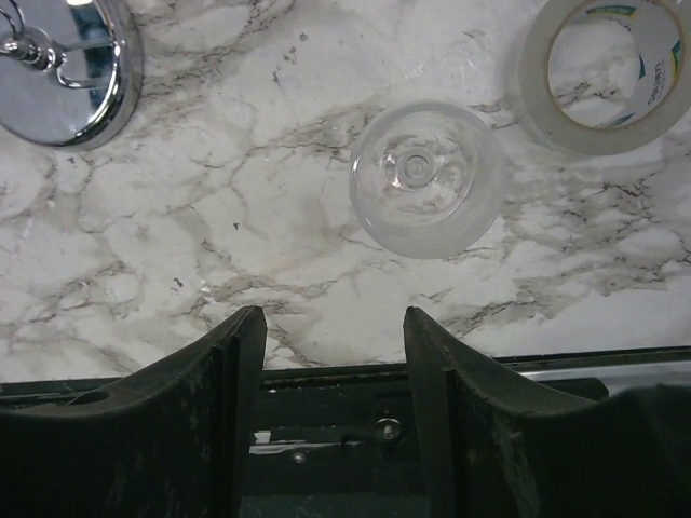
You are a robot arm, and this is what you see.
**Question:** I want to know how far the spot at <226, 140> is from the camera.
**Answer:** Around 34.0 centimeters.

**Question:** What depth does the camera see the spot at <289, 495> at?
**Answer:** Around 43.0 centimeters.

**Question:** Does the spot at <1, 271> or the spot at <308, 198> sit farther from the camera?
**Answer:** The spot at <1, 271>.

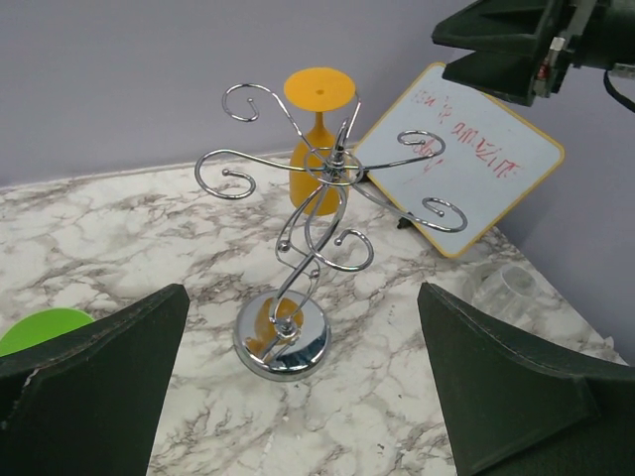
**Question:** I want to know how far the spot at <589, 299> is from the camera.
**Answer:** Around 78.5 centimeters.

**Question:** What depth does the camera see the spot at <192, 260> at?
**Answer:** Around 64.4 centimeters.

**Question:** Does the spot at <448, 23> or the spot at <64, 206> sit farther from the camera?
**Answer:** The spot at <64, 206>.

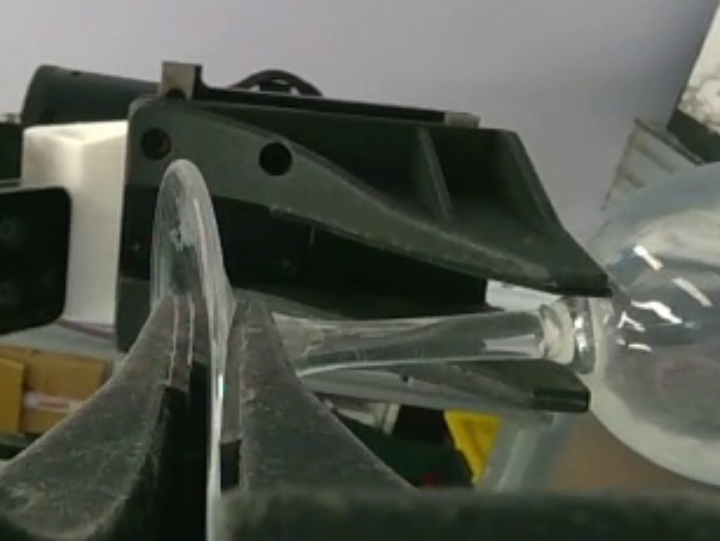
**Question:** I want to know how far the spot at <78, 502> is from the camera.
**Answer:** Around 6.9 centimeters.

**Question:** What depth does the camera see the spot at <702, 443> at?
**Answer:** Around 19.4 centimeters.

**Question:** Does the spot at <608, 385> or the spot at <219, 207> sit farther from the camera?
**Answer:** The spot at <219, 207>.

